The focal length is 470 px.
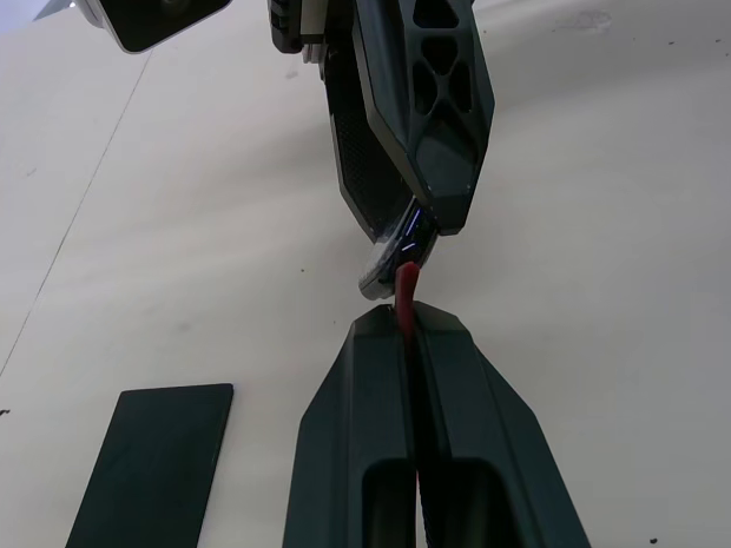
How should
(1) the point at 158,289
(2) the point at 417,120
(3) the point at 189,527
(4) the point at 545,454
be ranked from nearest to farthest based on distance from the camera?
(4) the point at 545,454 < (2) the point at 417,120 < (3) the point at 189,527 < (1) the point at 158,289

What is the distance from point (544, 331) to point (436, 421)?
0.334 feet

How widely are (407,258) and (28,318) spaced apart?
25.4cm

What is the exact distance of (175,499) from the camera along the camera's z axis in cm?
16.0

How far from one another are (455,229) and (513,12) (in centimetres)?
25.0

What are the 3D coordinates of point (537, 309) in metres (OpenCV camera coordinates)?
(0.058, 0.012, 0.158)

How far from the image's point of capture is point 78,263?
27.1 centimetres

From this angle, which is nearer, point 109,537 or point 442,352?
point 442,352

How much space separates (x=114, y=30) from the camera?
12.3 centimetres

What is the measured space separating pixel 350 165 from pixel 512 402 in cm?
8.5

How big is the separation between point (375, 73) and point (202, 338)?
0.497 ft

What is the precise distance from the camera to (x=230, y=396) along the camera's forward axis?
0.594ft

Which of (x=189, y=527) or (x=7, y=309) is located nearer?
(x=189, y=527)

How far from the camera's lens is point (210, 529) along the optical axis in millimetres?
154

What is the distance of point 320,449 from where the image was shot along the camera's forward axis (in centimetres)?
6.1

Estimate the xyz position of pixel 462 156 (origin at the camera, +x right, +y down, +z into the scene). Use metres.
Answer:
(0.019, -0.024, 0.094)

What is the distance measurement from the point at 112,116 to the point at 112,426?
0.300 metres

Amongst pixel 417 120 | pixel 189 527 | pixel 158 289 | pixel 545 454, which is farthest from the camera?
pixel 158 289

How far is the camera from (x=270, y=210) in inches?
9.49

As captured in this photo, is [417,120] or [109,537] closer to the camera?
[417,120]

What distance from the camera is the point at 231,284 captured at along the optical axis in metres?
0.219

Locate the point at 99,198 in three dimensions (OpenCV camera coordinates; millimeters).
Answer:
(-184, -52, 310)

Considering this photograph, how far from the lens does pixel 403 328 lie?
0.082 metres
